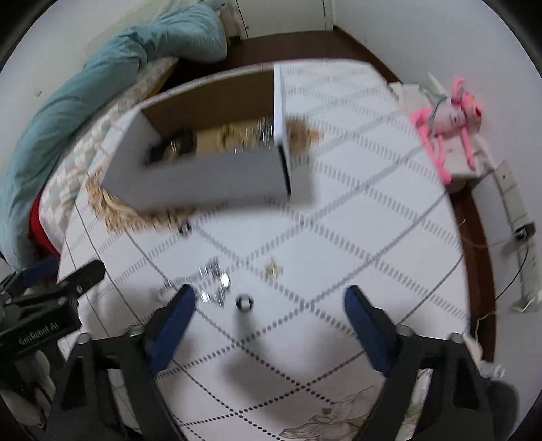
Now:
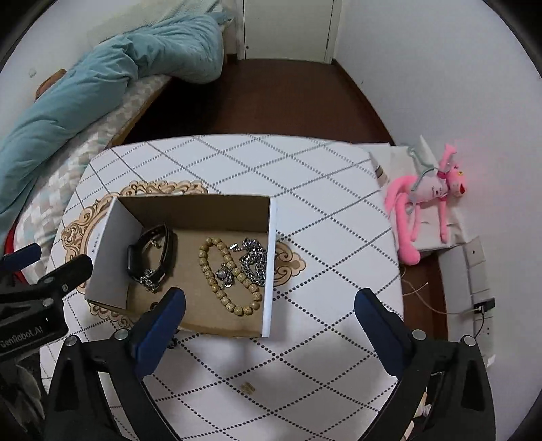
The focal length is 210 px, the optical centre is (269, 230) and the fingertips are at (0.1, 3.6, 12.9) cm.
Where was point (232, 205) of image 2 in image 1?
[240, 87]
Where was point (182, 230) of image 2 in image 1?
[199, 130]
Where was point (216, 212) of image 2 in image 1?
[227, 100]
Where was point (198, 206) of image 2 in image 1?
[211, 94]
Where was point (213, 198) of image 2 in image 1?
[222, 85]
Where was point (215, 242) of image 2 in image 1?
[230, 129]
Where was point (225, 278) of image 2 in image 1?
[243, 152]
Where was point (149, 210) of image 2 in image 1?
[168, 113]
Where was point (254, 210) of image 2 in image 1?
[261, 89]
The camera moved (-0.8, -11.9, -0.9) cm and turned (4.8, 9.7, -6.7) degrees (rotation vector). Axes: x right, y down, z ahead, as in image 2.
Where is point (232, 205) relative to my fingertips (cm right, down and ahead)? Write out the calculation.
Same point in image 1: (240, 87)
Lens distortion: too large to triangulate
Estimated depth ≈ 19.7 cm
Right of the camera = (x - centre x) · depth / focal length = (232 - 269) · 19.7 / 210 = -3.5 cm
Down from the camera = (y - centre y) · depth / focal length = (205 - 230) · 19.7 / 210 = -2.3 cm
From the fingertips = (right, down, depth) - fingertips = (-3.5, -2.3, 19.7) - (0.1, 3.6, 12.9) = (-3.6, -5.9, 6.8) cm
Between the fingers? no
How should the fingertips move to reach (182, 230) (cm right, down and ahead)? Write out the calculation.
Same point in image 1: (199, 130)
Lens distortion: too large to triangulate
Estimated depth ≈ 24.1 cm
Right of the camera ≈ -10.7 cm
Down from the camera ≈ 0.0 cm
From the fingertips = (right, down, depth) - fingertips = (-10.7, 0.0, 24.1) - (0.1, 3.6, 12.9) = (-10.8, -3.6, 11.2) cm
Between the fingers? no
